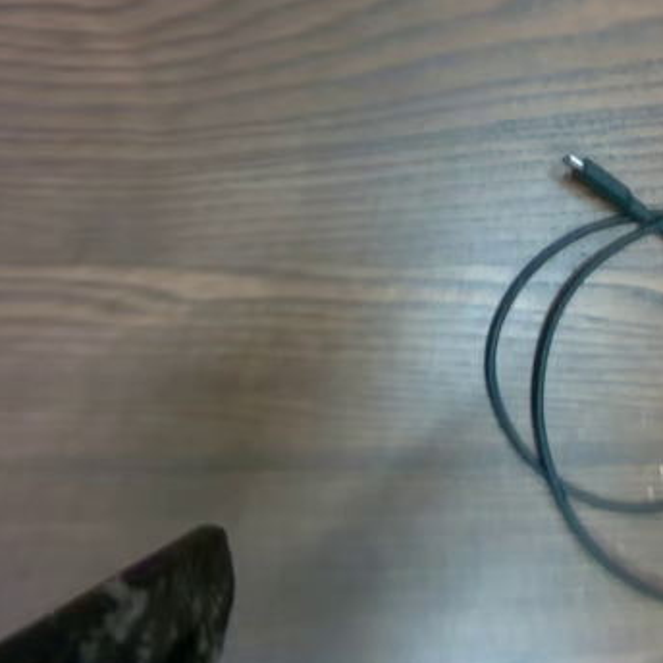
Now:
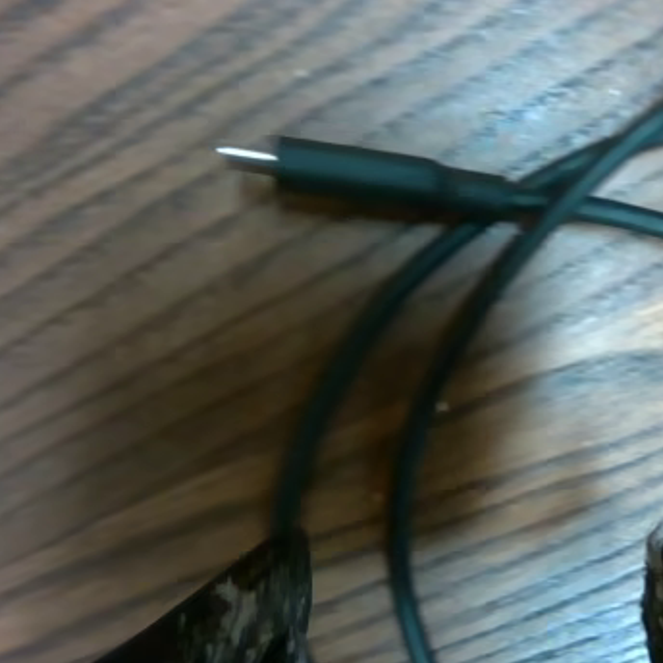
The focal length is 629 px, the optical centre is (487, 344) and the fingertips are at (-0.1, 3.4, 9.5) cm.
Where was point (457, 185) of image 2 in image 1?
[632, 203]
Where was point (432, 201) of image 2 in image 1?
[617, 202]
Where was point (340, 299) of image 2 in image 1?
[566, 224]
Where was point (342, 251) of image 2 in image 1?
[575, 208]
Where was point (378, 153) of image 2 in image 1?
[615, 179]
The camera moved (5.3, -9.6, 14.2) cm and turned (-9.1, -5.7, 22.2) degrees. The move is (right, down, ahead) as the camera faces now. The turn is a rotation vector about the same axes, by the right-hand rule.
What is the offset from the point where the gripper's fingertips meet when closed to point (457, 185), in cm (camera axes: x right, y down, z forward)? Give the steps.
In image 1: (632, 203)
Lens distortion: small
With the camera's turn undone = (632, 203) rotated by (9.1, 5.7, -22.2) degrees = (618, 29)
Parallax in x = 618 - 457 = 161 px
Pixels from centre = 618 - 487 = 131 px
Depth = (focal length * move right - pixels from centre * move ahead) / parallax = (629 * 5.3 - 131 * 14.2) / 161 = (3333.7 - 1860.2) / 161 = 1473.5 / 161 = 9.2 cm
Right of the camera = (x - centre x) * depth / focal length = (457 - 487) * 9.2 / 629 = -0.4 cm
Down from the camera = (y - centre y) * depth / focal length = (185 - 344) * 9.2 / 629 = -2.3 cm
From the fingertips = (right, down, depth) - fingertips = (-0.4, -2.3, 9.2) - (-0.1, 3.4, 9.5) = (-0.3, -5.7, -0.3) cm
Is that point where the fingertips would close? no
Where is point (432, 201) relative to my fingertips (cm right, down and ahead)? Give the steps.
In image 1: (617, 202)
Lens distortion: small
With the camera's turn undone = (617, 202) rotated by (9.1, 5.7, -22.2) degrees = (602, 35)
Parallax in x = 602 - 432 = 170 px
Pixels from centre = 602 - 487 = 115 px
Depth = (focal length * move right - pixels from centre * move ahead) / parallax = (629 * 5.3 - 115 * 14.2) / 170 = (3333.7 - 1633) / 170 = 1700.7 / 170 = 10.0 cm
Right of the camera = (x - centre x) * depth / focal length = (432 - 487) * 10.0 / 629 = -0.9 cm
Down from the camera = (y - centre y) * depth / focal length = (201 - 344) * 10.0 / 629 = -2.3 cm
From the fingertips = (right, down, depth) - fingertips = (-0.9, -2.3, 10.0) - (-0.1, 3.4, 9.5) = (-0.8, -5.7, 0.5) cm
Is that point where the fingertips would close? no
